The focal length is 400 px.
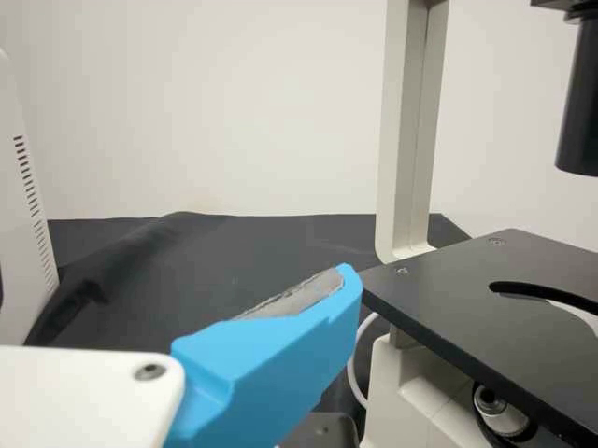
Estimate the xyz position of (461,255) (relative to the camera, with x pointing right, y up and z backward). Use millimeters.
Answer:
(123, -25, -312)

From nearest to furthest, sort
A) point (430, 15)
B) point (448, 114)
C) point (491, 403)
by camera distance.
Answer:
point (491, 403)
point (430, 15)
point (448, 114)

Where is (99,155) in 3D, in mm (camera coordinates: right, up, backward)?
(-488, 165, -1000)

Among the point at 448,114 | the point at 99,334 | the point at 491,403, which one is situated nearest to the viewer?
the point at 491,403

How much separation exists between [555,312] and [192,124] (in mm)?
871

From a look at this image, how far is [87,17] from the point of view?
895mm

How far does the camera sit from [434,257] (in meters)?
0.310

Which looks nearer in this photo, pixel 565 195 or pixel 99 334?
pixel 99 334

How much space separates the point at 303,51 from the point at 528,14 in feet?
1.483

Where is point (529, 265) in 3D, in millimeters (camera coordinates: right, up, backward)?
(164, -30, -294)

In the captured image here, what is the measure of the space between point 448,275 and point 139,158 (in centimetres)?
88.8

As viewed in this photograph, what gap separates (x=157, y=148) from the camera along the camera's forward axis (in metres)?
0.983

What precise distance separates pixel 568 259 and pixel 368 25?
0.714m

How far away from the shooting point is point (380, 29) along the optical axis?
0.863 m

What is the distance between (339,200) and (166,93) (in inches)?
18.58

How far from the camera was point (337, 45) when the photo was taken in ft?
2.875

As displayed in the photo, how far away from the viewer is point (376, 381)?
1.059 ft

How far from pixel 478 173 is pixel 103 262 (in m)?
0.795

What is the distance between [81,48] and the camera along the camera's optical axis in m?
0.919

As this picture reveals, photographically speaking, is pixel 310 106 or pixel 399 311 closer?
pixel 399 311

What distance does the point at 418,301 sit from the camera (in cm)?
24.8

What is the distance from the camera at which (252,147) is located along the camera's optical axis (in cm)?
95.9
